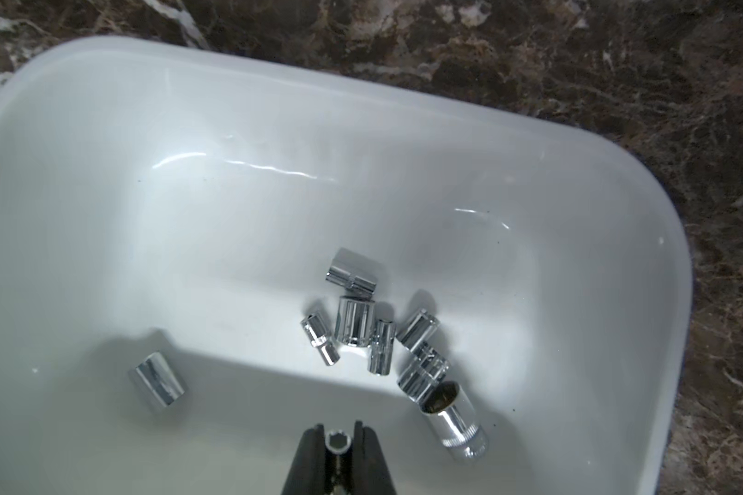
The short socket at (448, 409) — how wide is it in reality? Reply in plain English.
From the image, the width of the short socket at (448, 409) is estimated at 0.9 in.

How far into the scene is the short socket at (448, 409), counting from the camera? Reply in plain English.
In this image, the depth of the short socket at (448, 409) is roughly 6.0 in.

